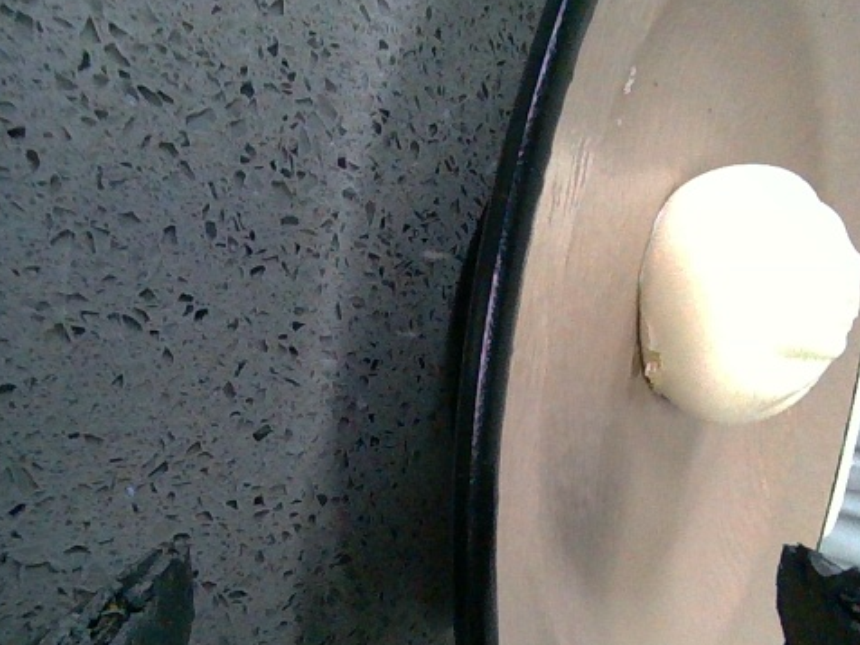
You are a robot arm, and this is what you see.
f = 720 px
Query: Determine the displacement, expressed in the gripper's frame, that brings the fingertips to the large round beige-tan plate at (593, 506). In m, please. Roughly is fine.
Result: right: 0.03, down: 0.03 and forward: 0.05
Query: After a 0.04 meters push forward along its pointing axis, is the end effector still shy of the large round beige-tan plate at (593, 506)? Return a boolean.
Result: true
